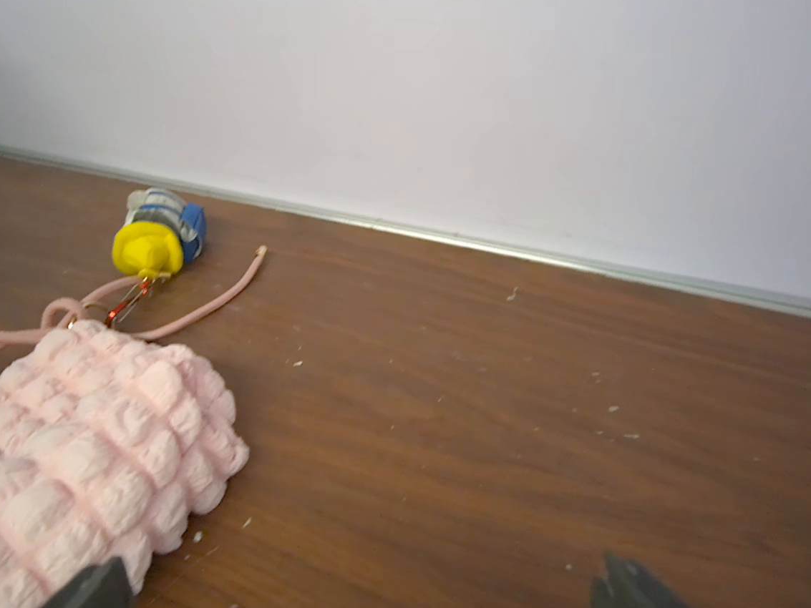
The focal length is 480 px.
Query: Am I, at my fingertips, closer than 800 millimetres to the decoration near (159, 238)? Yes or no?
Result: Yes
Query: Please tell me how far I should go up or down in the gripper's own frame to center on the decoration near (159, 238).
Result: Down by 65 millimetres
